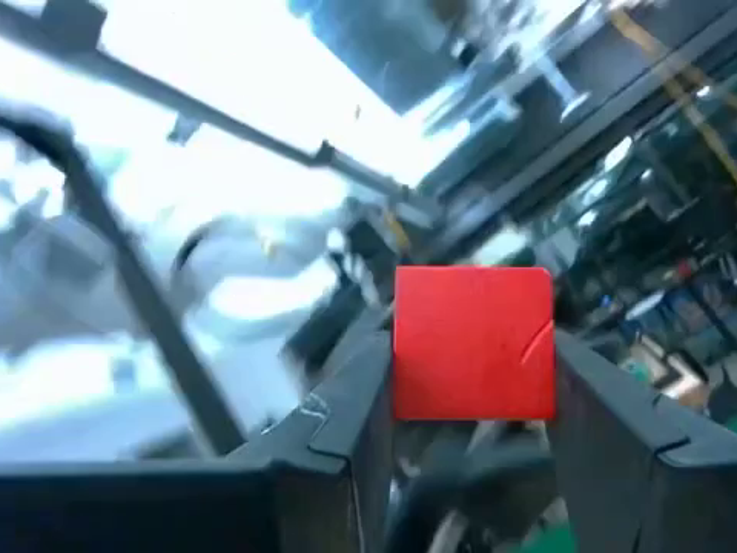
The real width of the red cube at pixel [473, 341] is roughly 3.0 centimetres.
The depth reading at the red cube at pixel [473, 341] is 9.4 centimetres.
